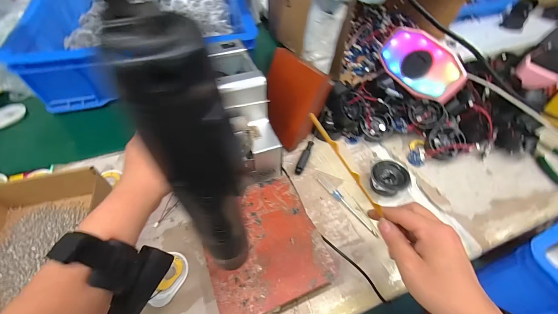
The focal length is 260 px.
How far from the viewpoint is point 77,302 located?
182 millimetres

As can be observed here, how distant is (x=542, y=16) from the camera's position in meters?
0.76

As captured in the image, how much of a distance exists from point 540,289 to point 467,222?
5.91 inches

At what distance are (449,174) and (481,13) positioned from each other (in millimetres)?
609

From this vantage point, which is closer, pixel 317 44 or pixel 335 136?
pixel 317 44

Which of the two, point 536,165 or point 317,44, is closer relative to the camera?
point 317,44

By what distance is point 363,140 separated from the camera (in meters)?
0.47

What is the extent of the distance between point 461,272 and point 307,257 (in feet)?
0.46

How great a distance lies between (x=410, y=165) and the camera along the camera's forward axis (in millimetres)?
431

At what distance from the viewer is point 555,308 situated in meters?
0.36

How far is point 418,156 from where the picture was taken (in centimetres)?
43.0

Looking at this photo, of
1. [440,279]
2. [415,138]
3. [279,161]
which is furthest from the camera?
[415,138]

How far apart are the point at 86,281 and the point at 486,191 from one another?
51.1cm

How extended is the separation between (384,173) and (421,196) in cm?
6.8

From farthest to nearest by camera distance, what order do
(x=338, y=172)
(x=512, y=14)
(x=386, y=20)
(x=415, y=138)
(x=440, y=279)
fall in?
(x=512, y=14), (x=386, y=20), (x=415, y=138), (x=338, y=172), (x=440, y=279)

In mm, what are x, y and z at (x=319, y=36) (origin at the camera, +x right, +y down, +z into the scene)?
(59, -173, 377)

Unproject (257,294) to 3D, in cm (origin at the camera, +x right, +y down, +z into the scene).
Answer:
(-2.2, 14.0, 26.6)

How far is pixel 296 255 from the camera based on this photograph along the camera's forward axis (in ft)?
0.95

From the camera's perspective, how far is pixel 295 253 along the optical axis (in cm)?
29.2

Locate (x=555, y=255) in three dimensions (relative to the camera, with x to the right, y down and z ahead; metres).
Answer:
(0.613, 0.218, 0.578)

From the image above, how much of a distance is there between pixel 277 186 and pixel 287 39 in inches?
14.71

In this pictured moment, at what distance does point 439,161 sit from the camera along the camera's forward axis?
0.44 m

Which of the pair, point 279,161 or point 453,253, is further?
point 279,161
